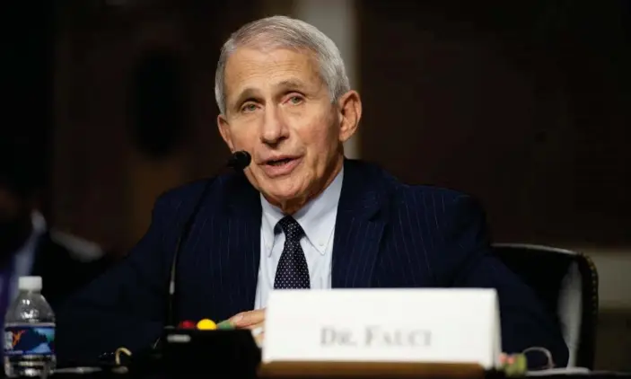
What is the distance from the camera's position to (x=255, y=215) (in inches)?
209

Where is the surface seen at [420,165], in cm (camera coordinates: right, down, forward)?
(37, -8, 748)

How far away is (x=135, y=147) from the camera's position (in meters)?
7.70

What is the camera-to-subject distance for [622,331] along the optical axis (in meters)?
7.27

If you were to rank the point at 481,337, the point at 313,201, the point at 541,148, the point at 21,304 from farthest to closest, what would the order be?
the point at 541,148 → the point at 313,201 → the point at 21,304 → the point at 481,337

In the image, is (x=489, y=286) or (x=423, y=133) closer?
(x=489, y=286)

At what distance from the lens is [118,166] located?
7730mm

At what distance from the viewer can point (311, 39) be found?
5129 millimetres

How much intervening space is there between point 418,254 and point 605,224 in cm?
243

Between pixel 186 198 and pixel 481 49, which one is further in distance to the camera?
pixel 481 49

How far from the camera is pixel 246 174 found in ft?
17.1

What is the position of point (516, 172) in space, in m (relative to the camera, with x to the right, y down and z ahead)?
(0.71, -0.06, 7.38)

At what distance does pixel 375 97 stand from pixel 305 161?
2.41 m

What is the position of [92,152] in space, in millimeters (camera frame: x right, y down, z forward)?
(-820, -137, 7719)

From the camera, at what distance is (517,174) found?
7.38m

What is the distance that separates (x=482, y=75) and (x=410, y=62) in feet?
0.87

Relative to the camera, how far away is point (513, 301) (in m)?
4.52

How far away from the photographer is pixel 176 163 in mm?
7695

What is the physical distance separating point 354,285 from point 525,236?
8.15ft

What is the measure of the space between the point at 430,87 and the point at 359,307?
4.41 metres

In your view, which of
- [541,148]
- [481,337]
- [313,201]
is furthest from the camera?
[541,148]

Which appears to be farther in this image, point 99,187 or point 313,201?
point 99,187

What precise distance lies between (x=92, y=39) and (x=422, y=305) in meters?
4.91
